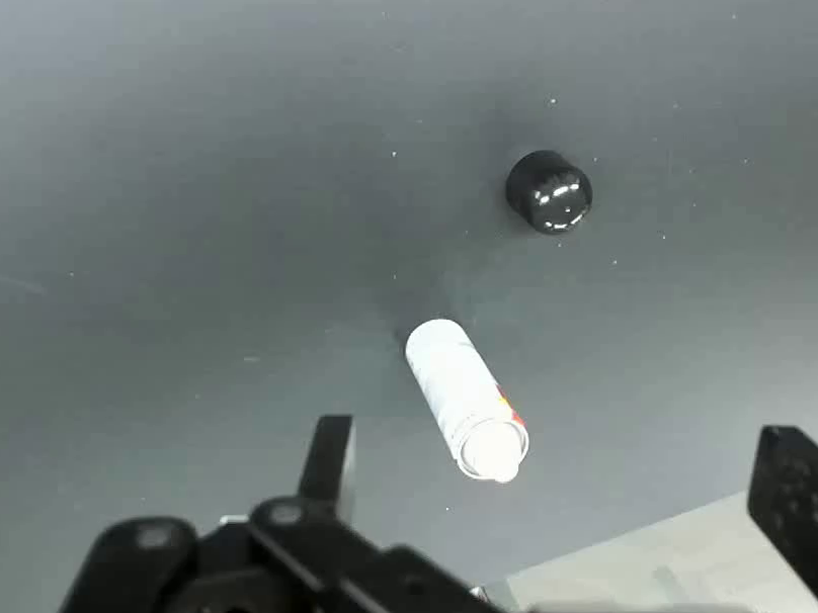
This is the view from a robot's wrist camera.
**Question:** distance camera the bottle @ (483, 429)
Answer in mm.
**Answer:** Depth: 493 millimetres.

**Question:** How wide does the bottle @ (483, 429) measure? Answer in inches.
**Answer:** 2.0 inches

